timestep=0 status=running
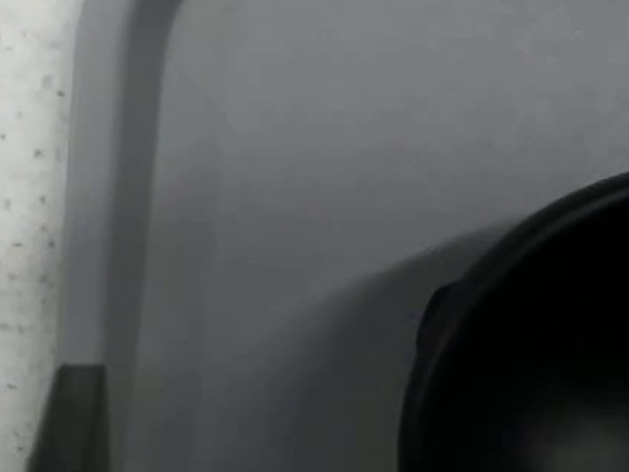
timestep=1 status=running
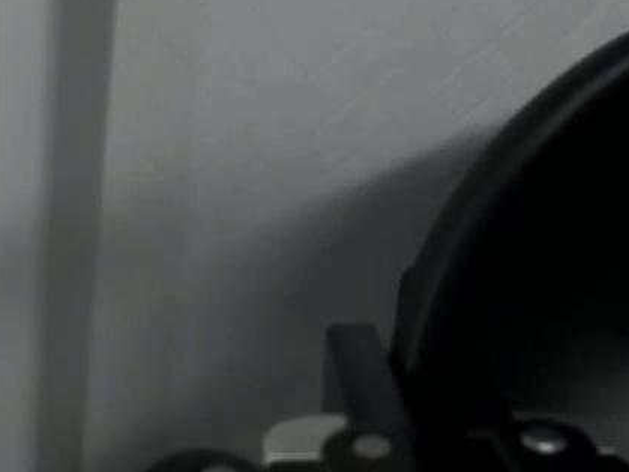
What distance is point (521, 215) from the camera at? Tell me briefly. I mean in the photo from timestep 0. That's 28.8 centimetres.
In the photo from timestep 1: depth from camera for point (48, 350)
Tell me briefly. Depth: 20.2 centimetres.
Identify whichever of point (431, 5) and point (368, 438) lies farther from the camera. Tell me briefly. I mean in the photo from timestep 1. It would be point (431, 5).
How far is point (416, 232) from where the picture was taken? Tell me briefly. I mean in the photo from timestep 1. I'd say 21.9 centimetres.
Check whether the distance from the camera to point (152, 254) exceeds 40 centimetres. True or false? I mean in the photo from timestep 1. false
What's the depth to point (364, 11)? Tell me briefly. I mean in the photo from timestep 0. About 27.1 centimetres.
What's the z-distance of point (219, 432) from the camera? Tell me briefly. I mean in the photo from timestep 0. About 28.9 centimetres from the camera.
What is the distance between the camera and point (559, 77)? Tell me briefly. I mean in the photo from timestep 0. I'd estimate 28.2 centimetres.
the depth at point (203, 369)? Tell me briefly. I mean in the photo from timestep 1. 21.9 centimetres.
